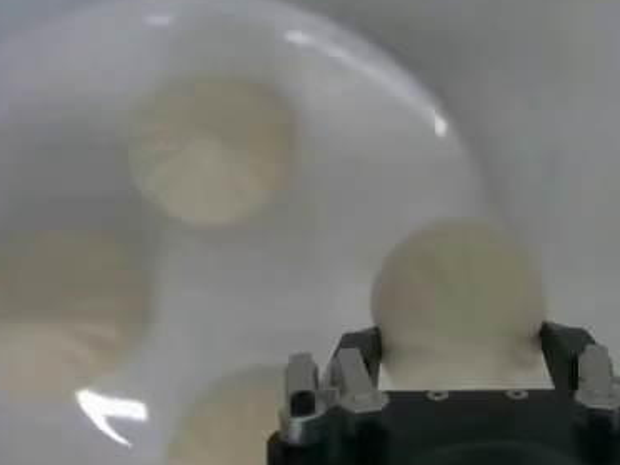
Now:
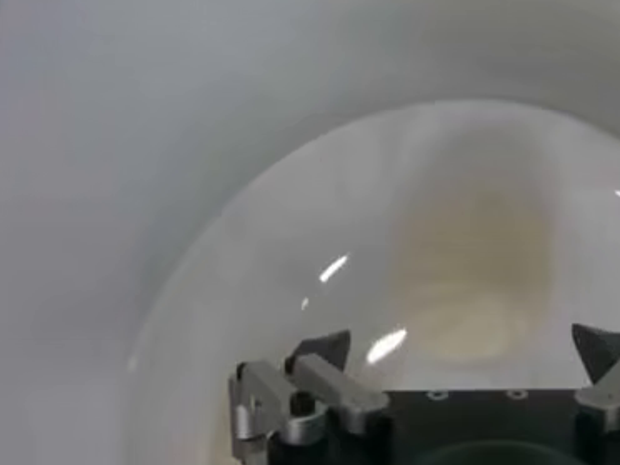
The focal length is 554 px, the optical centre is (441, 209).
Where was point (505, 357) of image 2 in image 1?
[274, 222]
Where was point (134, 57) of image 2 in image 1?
out of view
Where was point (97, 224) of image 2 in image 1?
out of view
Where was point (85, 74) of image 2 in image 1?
out of view
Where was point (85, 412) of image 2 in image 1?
out of view
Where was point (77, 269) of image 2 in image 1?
out of view
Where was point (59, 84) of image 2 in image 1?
out of view
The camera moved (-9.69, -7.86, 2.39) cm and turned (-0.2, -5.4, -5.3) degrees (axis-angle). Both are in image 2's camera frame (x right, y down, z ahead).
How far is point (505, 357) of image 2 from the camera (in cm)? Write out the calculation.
Same point in image 1: (274, 222)
Lens distortion: small
Corrected for the turn = (274, 222) rotated by (0.2, 5.4, 5.3) degrees = (329, 207)
Disparity in x = 329 - 505 = -176 px
Pixels from centre = 329 - 441 = -112 px
Depth = (focal length * move right - pixels from centre * move ahead) / disparity = (554 * (-9.69) - (-112) * 2.39) / (-176) = (-5368.26 - (-267.68)) / (-176) = -5100.58 / (-176) = 29.0 cm
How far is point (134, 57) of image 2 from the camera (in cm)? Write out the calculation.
Same point in image 1: out of view, so can't triangulate
Depth by eye: about 24.9 cm
